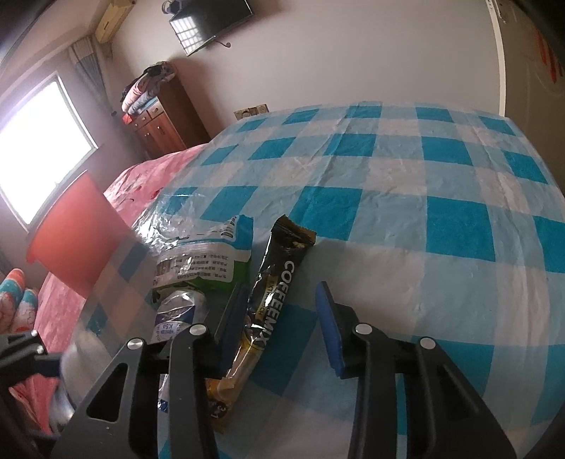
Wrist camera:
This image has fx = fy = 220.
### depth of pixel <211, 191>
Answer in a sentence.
Along the camera's viewing axis, pixel <211, 191> is 27.3 centimetres out.

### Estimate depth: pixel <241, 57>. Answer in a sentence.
Pixel <241, 57> sits 116.9 centimetres from the camera.

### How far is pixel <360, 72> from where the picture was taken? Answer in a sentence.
The distance between the lens and pixel <360, 72> is 96.2 centimetres.

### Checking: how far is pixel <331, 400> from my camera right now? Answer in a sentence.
The distance between the lens and pixel <331, 400> is 8.8 centimetres.

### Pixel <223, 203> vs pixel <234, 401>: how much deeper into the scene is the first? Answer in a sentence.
The depth gap between pixel <234, 401> and the farther pixel <223, 203> is 14.6 centimetres.

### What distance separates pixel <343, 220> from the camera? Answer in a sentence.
By my estimate, pixel <343, 220> is 16.5 centimetres from the camera.

